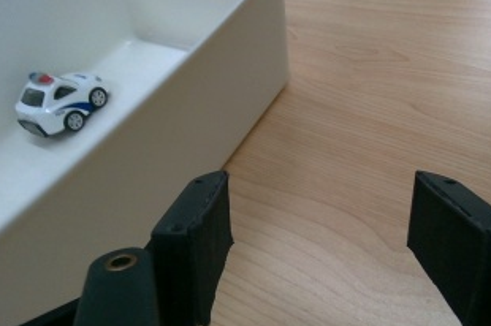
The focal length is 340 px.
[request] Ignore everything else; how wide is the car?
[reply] roughly 40 mm
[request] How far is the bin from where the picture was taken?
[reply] roughly 165 mm
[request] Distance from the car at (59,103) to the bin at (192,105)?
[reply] roughly 146 mm
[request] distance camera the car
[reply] roughly 247 mm
